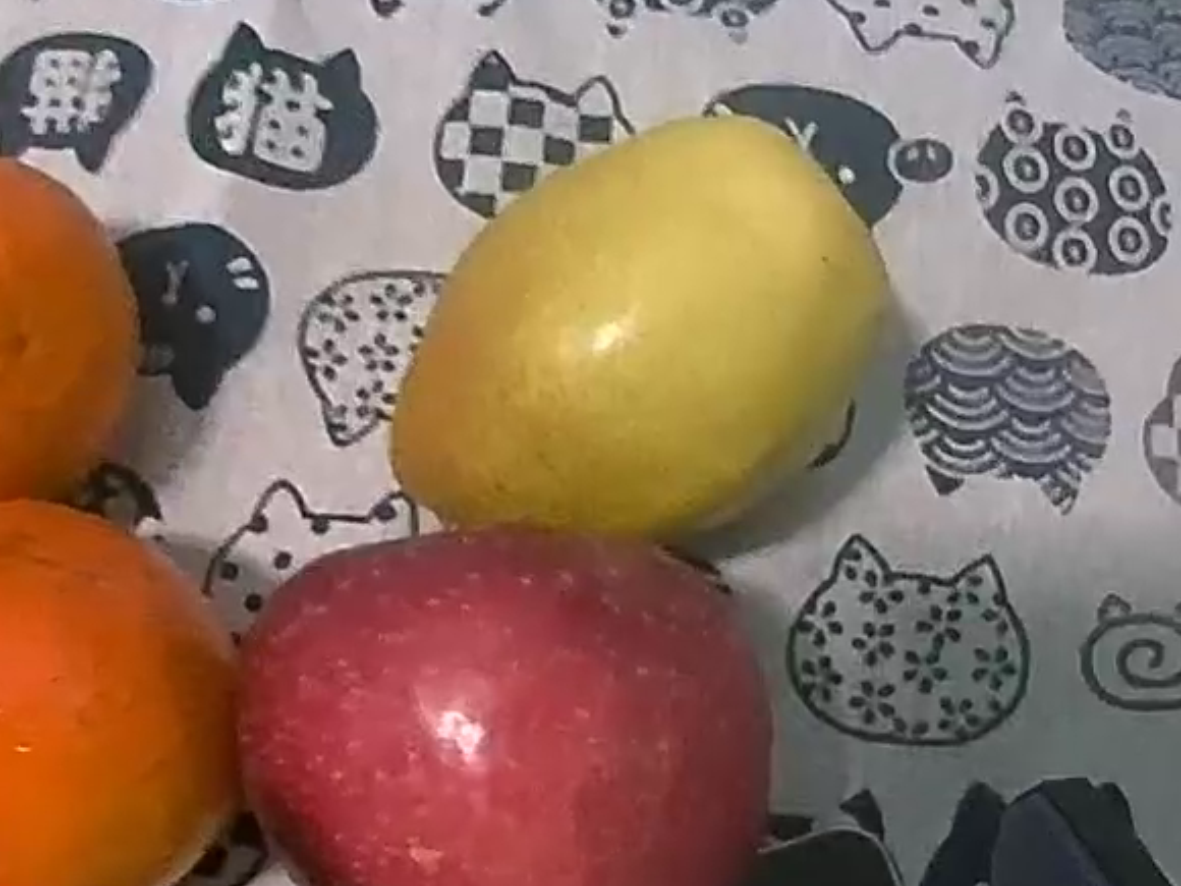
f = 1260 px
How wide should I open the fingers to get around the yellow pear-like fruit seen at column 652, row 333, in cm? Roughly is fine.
6 cm

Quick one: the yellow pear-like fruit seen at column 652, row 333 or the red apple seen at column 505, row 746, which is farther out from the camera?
The yellow pear-like fruit

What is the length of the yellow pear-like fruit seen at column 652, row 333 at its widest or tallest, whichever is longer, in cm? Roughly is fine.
8 cm

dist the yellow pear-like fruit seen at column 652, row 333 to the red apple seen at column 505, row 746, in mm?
60 mm

